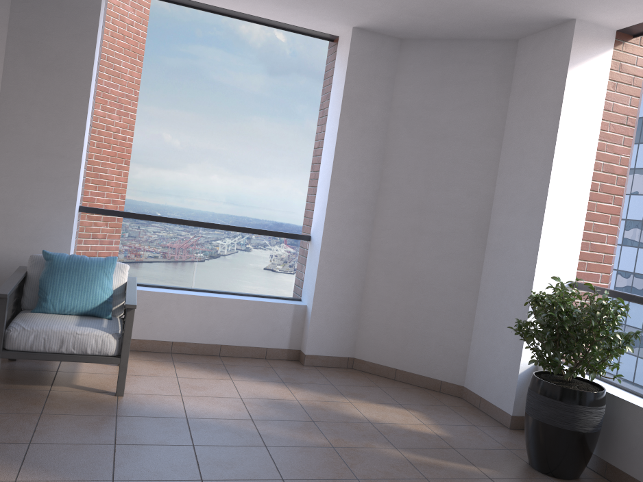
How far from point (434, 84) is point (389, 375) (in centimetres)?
249

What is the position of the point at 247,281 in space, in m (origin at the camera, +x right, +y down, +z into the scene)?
(-0.65, 0.36, 5.36)

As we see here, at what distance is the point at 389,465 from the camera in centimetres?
338

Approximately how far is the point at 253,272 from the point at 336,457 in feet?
7.56

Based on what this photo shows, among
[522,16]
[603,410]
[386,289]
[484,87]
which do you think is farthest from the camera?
[386,289]

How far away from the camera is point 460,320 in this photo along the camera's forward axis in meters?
4.93

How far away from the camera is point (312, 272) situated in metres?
5.31

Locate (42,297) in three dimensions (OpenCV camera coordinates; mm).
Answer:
(-1828, 371, 4014)

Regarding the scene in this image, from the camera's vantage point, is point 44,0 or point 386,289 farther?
point 386,289

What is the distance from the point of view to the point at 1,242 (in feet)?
14.6

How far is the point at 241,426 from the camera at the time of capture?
11.9ft

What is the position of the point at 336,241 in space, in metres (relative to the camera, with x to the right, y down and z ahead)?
(0.13, 0.00, 5.21)

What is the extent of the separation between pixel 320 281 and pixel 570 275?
6.54 ft

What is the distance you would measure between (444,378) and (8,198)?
3620 millimetres

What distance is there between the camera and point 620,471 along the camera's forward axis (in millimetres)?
3533

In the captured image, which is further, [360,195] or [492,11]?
[360,195]

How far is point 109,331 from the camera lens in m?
3.88

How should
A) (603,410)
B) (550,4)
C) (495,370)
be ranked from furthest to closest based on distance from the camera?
(495,370) > (550,4) > (603,410)

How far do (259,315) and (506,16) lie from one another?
304 cm

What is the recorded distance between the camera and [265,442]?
3448 mm

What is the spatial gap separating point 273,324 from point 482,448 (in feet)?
6.90

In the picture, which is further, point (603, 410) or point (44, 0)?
point (44, 0)

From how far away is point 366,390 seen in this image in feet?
15.6
